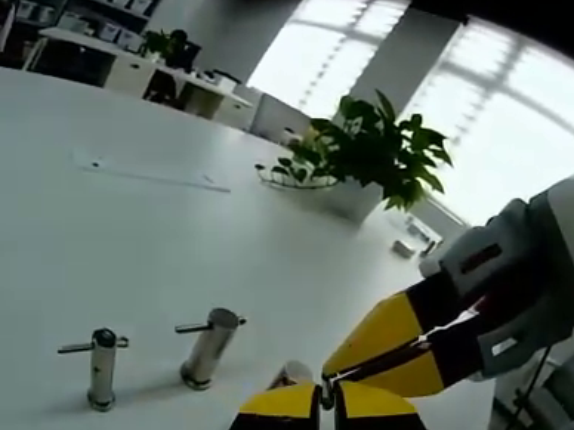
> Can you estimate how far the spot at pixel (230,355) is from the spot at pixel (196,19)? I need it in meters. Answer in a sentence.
As the crow flies, the spot at pixel (196,19) to the spot at pixel (230,355) is 5.928 m.
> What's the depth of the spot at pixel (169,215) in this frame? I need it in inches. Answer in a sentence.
Relative to the camera, the spot at pixel (169,215) sits at a depth of 15.3 in.
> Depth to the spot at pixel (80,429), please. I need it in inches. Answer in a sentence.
In this image, the depth of the spot at pixel (80,429) is roughly 4.6 in.
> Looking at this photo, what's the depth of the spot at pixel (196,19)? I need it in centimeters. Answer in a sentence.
Relative to the camera, the spot at pixel (196,19) sits at a depth of 464.5 cm.
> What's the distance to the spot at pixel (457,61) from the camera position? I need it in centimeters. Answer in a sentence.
In camera coordinates, the spot at pixel (457,61) has a depth of 232.9 cm.
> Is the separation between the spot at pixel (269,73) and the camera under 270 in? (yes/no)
Yes
